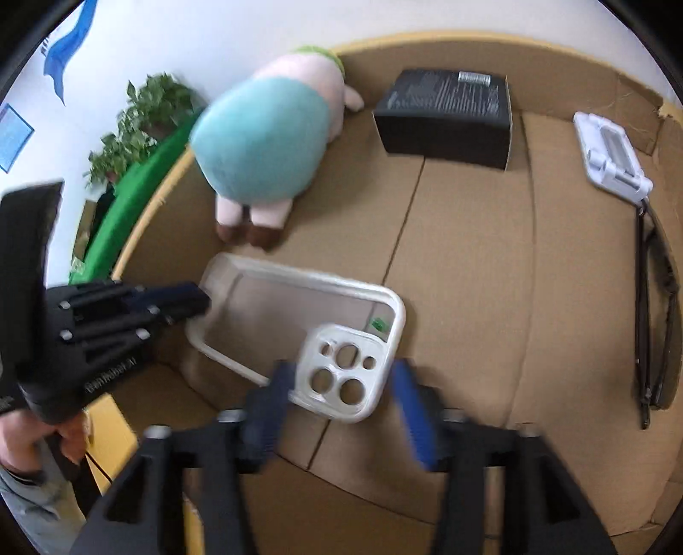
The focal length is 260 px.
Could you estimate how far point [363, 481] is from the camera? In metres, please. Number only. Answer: 0.113
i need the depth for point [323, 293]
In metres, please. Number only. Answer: 0.166
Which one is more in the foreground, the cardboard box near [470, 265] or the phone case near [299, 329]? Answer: cardboard box
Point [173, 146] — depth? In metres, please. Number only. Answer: 0.757
